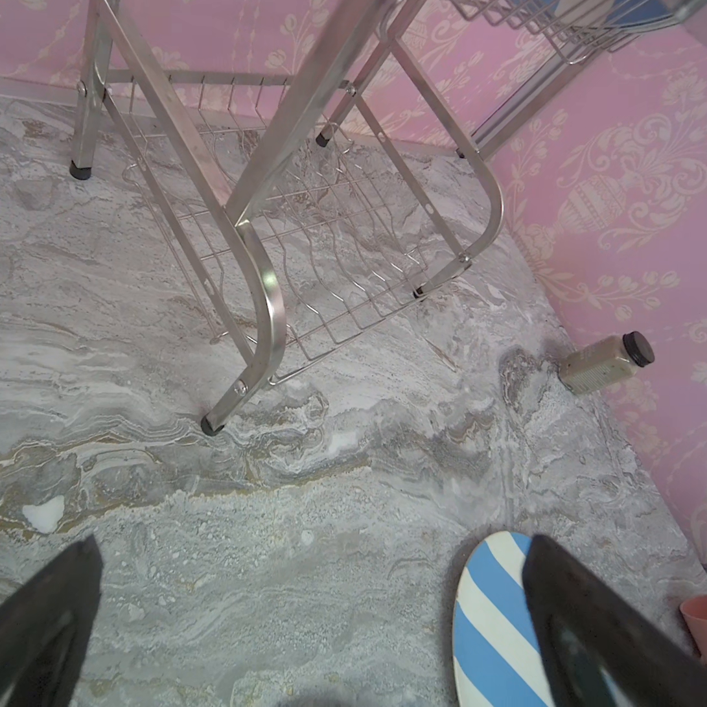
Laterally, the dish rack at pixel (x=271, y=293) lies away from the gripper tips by 1.9cm to the left.
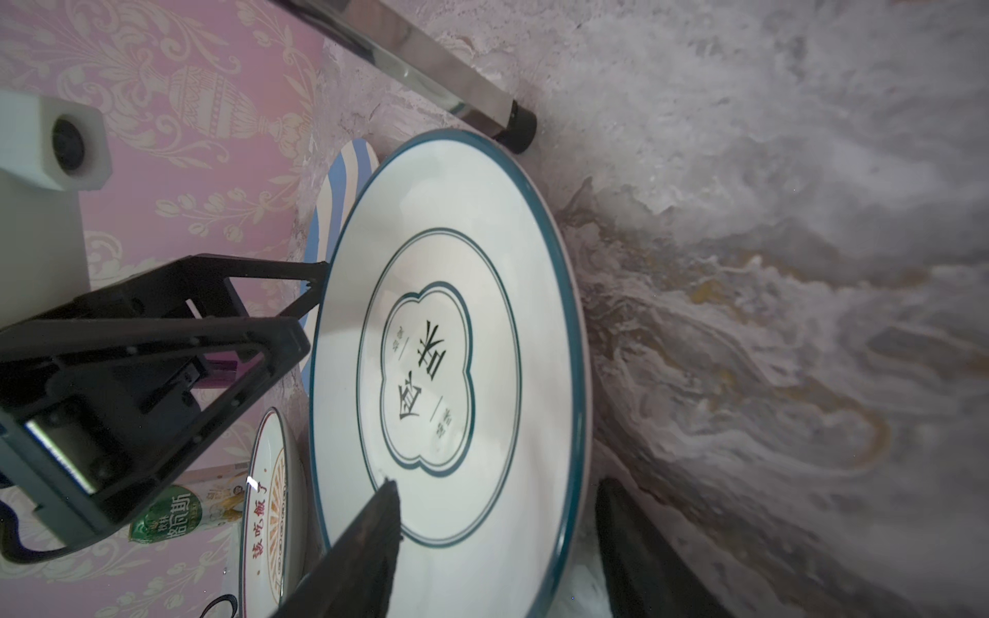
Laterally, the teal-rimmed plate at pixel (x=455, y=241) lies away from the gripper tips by 1.6cm to the left.
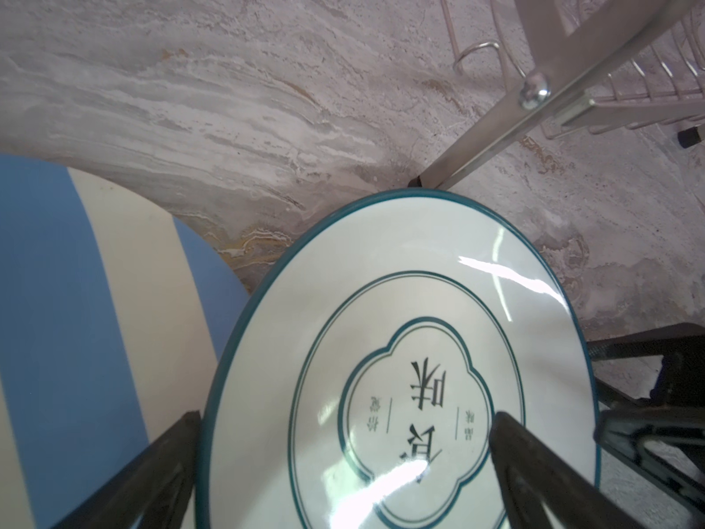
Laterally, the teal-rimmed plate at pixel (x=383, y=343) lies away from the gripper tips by 1.9cm to the right.
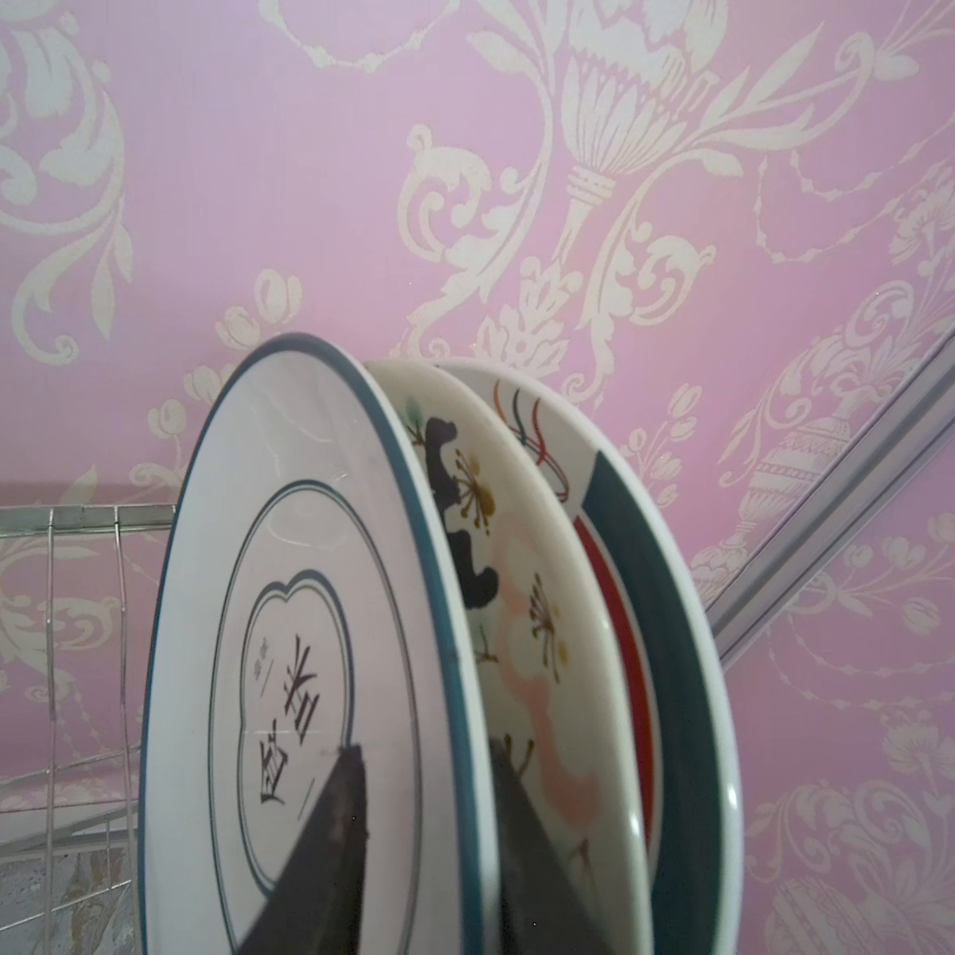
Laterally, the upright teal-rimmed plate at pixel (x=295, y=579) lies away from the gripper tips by 3.6cm to the left.
